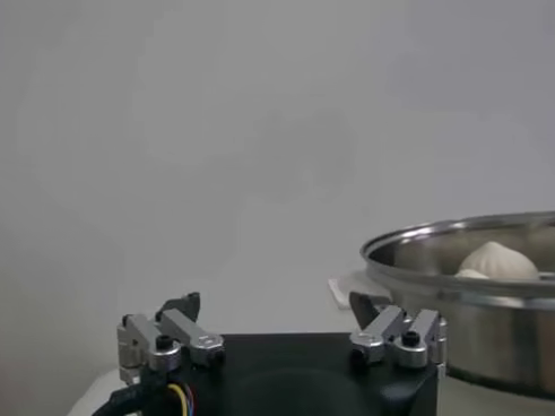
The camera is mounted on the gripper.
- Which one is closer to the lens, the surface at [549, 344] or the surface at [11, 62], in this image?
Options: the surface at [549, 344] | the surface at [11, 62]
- the surface at [549, 344]
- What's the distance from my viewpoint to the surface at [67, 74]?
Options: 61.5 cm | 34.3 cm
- 61.5 cm
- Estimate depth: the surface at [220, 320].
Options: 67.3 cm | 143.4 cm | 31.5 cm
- 67.3 cm
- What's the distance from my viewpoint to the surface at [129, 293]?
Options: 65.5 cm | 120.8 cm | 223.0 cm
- 65.5 cm
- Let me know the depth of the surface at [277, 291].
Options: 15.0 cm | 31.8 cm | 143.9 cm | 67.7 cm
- 67.7 cm
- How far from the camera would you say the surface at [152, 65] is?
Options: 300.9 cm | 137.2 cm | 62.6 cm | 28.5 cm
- 62.6 cm
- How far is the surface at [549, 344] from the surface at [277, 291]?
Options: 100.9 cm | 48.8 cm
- 48.8 cm
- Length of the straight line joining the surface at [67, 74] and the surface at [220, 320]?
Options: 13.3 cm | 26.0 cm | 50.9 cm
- 50.9 cm
